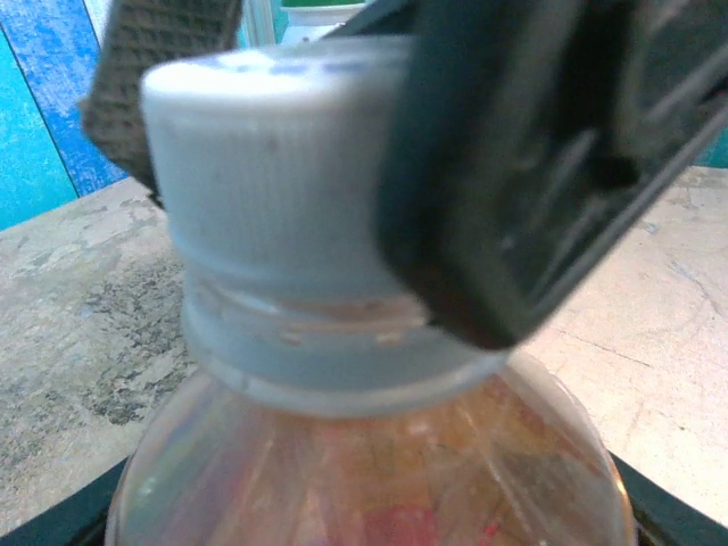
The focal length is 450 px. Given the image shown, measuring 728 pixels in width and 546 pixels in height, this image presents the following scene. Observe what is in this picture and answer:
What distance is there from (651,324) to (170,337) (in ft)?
1.028

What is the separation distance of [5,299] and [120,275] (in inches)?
3.26

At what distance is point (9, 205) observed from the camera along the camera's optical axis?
465 mm

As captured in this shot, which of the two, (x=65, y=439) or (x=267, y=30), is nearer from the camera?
(x=65, y=439)

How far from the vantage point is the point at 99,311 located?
0.323m

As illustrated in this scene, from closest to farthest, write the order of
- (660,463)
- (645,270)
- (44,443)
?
(660,463)
(44,443)
(645,270)

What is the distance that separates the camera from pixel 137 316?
0.316m

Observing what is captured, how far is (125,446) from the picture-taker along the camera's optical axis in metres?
0.224

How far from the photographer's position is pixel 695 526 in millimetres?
56

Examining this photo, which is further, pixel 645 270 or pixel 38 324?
pixel 645 270

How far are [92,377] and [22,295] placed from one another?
0.459 feet

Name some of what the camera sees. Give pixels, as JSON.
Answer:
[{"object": "bottle", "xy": [375, 455]}]

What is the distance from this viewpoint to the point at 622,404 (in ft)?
0.759

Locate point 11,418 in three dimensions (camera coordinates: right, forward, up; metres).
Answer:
(-0.196, 0.243, -0.080)

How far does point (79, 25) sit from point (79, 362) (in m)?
0.424

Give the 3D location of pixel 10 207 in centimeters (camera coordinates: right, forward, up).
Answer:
(-37.7, 46.5, 7.0)

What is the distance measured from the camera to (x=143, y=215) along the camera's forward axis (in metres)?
0.462

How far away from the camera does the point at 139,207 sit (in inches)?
18.88
